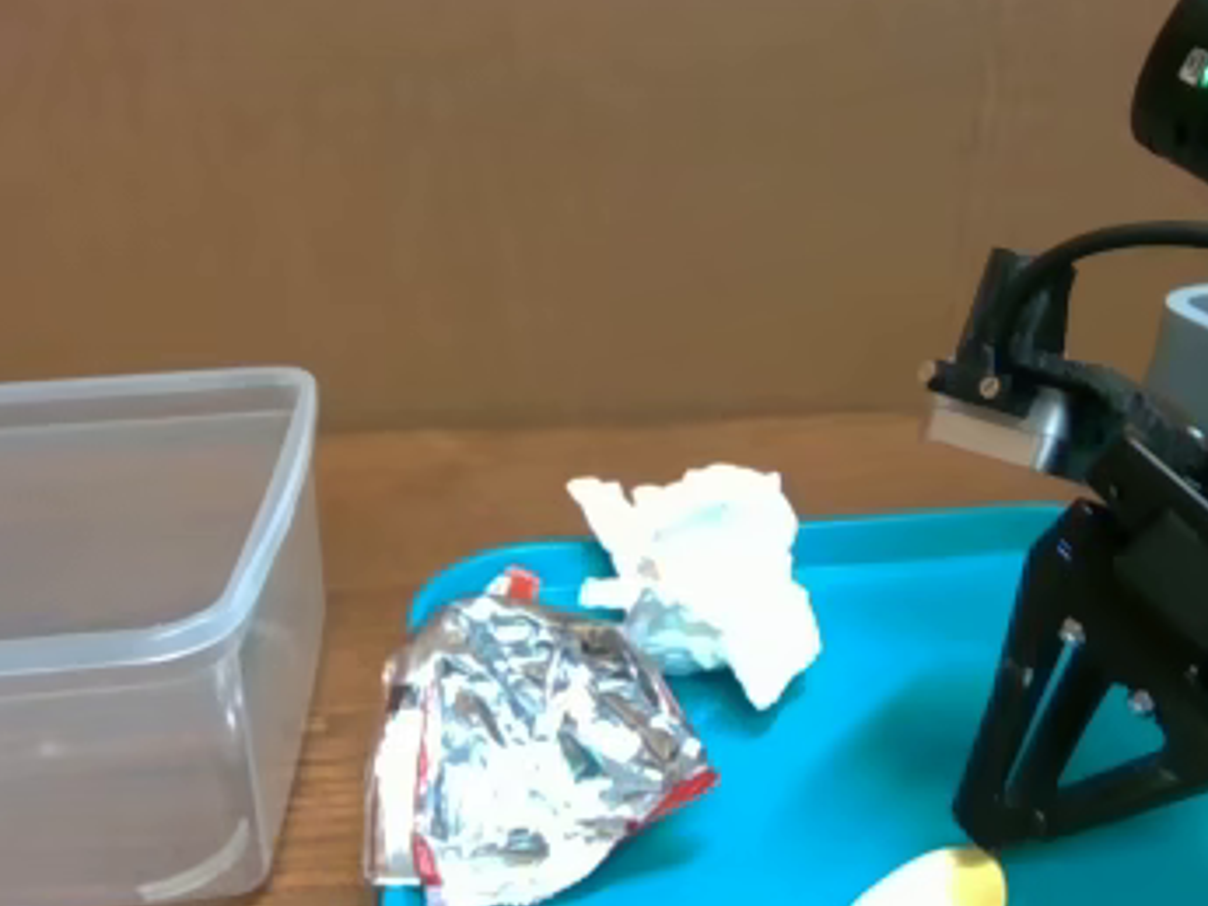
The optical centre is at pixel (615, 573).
Measured from the camera, what are the coordinates of the crinkled silver-and-red foil wrapper along x right, y up, z backward? Please use mm.
(-23, -53, -318)
